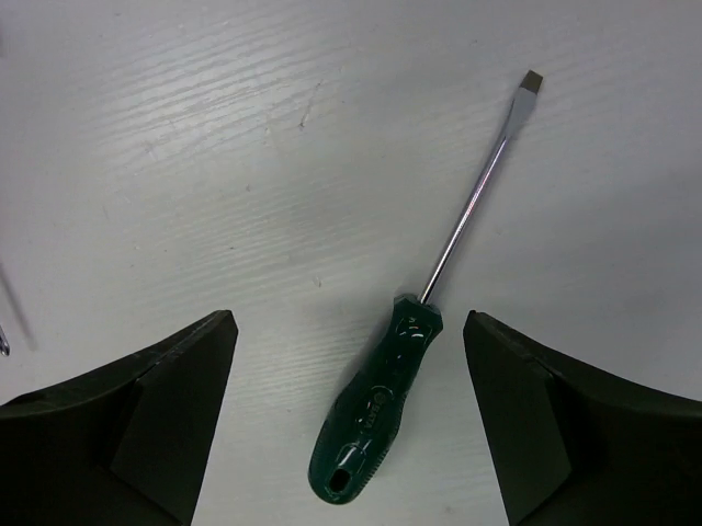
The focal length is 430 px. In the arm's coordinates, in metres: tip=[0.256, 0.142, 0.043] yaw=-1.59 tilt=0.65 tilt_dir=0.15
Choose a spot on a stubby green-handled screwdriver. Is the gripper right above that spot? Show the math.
Stubby green-handled screwdriver: pixel (362, 424)
Spot straight below the gripper: (361, 287)
Offset right in the image: about 0.003 m
Offset up in the image: about -0.053 m
Image right, in the arm's axes = (cos(yaw), sin(yaw)) = (cos(-1.59), sin(-1.59)) = (-0.019, -1.000)
Image up, in the arm's axes = (-sin(yaw), cos(yaw)) = (1.000, -0.019)
Move = offset right * image right + offset up * image up = 0.003 * (-0.019, -1.000) + (-0.053) * (1.000, -0.019) = (-0.053, -0.002) m
Goal = tip + move = (0.256, 0.142) + (-0.053, -0.002) = (0.203, 0.140) m
Length of the move = sqrt((-0.053)^2 + (-0.002)^2) = 0.053 m
Lined up (within 0.02 m)? 0.053 >= 0.02, so no
